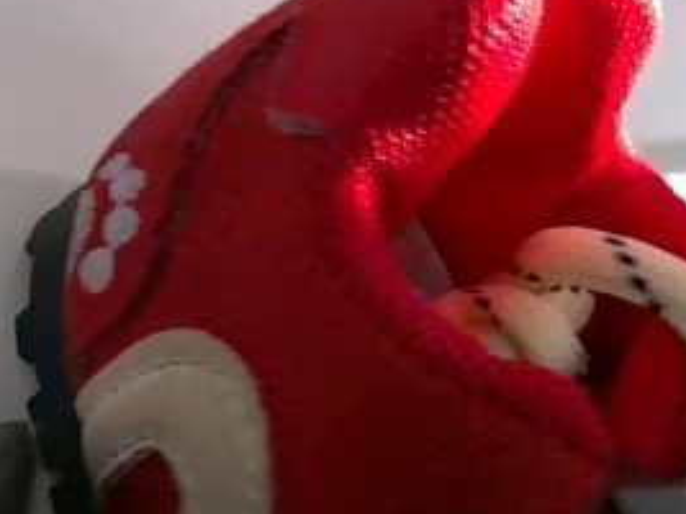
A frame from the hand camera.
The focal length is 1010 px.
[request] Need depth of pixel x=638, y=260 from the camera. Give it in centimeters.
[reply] 10.3 centimeters
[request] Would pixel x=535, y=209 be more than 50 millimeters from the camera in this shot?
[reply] yes
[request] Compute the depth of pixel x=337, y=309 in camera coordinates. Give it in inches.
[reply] 3.2 inches
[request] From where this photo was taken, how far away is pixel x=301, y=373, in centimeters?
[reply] 8.3 centimeters
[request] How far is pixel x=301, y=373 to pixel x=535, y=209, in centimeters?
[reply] 4.1 centimeters
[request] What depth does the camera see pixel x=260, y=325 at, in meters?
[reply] 0.087 meters
